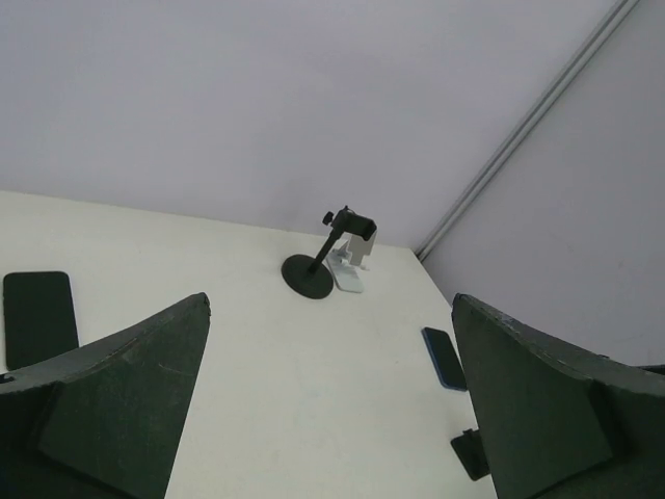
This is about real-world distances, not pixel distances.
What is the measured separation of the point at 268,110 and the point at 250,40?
12.0 cm

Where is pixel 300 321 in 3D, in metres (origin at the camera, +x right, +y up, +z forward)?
(-0.061, -0.117, 0.731)

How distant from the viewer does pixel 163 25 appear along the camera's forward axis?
55.6 cm

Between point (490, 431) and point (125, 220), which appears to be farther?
point (125, 220)

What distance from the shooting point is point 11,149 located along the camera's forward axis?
0.596 metres

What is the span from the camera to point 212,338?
2.005 feet

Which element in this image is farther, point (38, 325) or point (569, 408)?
point (38, 325)

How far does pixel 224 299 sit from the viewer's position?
682mm

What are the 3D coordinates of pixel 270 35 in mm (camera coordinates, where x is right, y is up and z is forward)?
(-98, 336, 618)

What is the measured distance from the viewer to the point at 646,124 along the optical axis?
777mm

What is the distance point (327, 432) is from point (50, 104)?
61.6 centimetres

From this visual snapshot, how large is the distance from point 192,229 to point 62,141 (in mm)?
247

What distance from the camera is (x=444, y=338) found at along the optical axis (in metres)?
0.901

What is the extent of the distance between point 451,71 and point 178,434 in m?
0.830

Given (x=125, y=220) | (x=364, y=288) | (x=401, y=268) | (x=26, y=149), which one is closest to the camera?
(x=26, y=149)

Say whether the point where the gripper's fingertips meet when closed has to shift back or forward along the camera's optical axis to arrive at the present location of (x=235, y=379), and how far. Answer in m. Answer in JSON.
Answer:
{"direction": "forward", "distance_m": 0.431}

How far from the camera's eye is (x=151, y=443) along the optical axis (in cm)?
10.3

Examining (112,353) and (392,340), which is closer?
(112,353)

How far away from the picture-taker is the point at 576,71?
876mm

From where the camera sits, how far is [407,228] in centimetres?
109.5

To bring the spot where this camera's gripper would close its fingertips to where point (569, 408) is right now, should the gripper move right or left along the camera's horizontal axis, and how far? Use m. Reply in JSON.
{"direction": "right", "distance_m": 0.045}

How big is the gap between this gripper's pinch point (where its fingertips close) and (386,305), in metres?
0.765

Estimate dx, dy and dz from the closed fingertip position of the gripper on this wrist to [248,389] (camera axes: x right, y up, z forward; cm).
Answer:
(-12.1, -17.3, 43.0)

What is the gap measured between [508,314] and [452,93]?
20.50 inches

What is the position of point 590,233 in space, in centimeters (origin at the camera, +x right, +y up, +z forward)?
(53.1, 4.7, 83.8)

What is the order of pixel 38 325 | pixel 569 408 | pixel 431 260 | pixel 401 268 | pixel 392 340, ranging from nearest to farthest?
1. pixel 569 408
2. pixel 38 325
3. pixel 392 340
4. pixel 401 268
5. pixel 431 260

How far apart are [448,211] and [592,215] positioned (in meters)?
0.353
